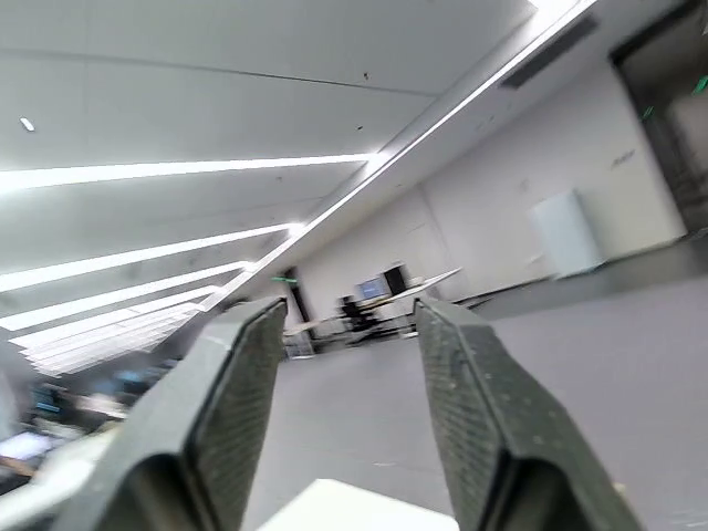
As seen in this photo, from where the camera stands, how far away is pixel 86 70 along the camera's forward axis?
1631mm

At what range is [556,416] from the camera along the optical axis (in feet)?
0.191

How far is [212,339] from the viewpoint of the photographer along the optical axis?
0.225ft

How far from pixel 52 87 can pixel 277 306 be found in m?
2.346

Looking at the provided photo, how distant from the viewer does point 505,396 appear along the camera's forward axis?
0.198ft

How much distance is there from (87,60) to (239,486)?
2261 millimetres

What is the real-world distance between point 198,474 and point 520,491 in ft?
0.169

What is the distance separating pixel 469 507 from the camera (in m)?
0.062

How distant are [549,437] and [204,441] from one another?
5.6 cm

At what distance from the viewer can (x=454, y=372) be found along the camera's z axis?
0.072 metres

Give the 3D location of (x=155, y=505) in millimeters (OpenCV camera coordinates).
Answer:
(-29, 33, 49)

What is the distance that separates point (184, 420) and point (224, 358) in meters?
0.013

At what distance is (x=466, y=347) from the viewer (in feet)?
0.226

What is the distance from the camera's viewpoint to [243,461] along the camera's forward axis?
0.067 meters

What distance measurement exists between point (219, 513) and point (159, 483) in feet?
0.048

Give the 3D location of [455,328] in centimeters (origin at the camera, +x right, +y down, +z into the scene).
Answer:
(2.3, 1.0, 7.4)

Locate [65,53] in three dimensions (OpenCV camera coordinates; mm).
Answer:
(-1309, -1057, 1505)

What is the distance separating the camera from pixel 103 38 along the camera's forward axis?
1.520 m
